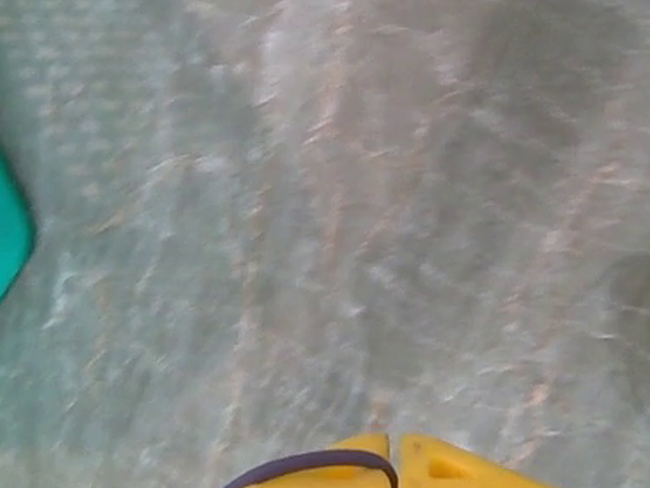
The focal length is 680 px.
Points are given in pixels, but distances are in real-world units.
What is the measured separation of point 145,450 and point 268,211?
101 mm

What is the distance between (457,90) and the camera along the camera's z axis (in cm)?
15.0

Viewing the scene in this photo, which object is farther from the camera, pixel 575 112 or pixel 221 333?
pixel 221 333

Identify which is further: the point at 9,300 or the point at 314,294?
the point at 9,300

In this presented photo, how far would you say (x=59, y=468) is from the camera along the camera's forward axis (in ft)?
0.89

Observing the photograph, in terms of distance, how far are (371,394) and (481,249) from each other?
1.98 inches

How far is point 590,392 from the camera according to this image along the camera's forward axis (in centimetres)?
13.8

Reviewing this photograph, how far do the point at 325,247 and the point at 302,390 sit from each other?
0.135 ft

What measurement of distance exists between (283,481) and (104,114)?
181 mm

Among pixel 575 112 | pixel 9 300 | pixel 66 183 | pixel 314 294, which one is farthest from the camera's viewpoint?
pixel 9 300

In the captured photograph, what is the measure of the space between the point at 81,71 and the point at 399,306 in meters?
0.14

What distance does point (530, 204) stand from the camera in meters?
0.14

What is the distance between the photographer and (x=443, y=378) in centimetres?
16.1

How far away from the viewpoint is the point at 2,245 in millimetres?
248

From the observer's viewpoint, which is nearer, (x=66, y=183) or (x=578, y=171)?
(x=578, y=171)

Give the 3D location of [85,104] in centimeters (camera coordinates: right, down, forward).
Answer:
(-8.1, -4.8, 23.7)

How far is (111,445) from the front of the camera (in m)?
0.25

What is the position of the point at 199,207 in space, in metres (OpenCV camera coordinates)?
(-0.037, -0.011, 0.207)

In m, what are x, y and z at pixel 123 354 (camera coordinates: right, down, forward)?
(-0.068, 0.037, 0.239)

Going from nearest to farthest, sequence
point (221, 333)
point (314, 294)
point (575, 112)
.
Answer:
point (575, 112)
point (314, 294)
point (221, 333)

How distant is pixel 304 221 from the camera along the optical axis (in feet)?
0.60

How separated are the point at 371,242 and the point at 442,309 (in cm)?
2.5

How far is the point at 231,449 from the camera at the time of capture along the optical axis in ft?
0.69
